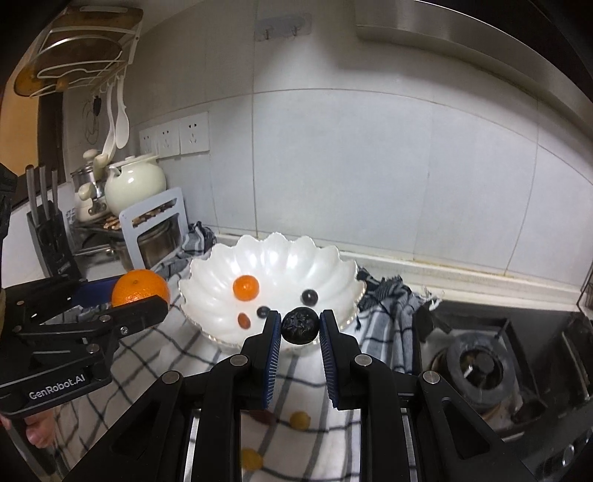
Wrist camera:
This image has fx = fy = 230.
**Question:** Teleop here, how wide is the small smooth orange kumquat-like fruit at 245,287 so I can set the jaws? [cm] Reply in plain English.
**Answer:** Side to side, the width of the small smooth orange kumquat-like fruit at 245,287 is about 4.4 cm.

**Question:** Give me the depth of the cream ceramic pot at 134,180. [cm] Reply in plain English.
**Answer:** From where the picture was taken, the cream ceramic pot at 134,180 is about 36.5 cm away.

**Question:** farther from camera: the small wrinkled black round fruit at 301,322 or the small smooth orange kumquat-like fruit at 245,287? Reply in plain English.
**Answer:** As for the small wrinkled black round fruit at 301,322 and the small smooth orange kumquat-like fruit at 245,287, the farther away is the small smooth orange kumquat-like fruit.

